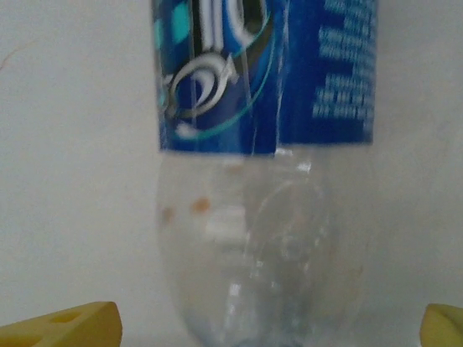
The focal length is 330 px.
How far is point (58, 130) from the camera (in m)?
0.140
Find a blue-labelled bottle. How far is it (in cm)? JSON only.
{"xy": [265, 81], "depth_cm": 6.5}
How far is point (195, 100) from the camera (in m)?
0.069
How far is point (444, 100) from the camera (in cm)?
10.9
